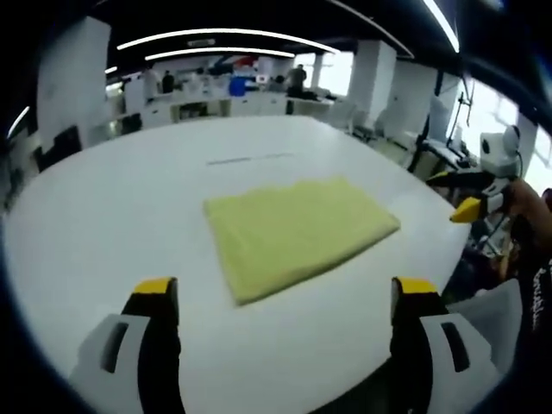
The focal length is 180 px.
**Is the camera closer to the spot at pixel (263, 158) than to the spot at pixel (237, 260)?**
No.

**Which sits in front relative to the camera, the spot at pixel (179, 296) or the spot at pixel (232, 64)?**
The spot at pixel (179, 296).

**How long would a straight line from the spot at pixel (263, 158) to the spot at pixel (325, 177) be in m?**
0.195 m.

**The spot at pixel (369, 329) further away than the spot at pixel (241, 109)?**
No.

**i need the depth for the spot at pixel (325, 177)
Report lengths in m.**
0.489 m.

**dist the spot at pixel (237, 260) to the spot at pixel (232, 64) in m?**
6.431 m.

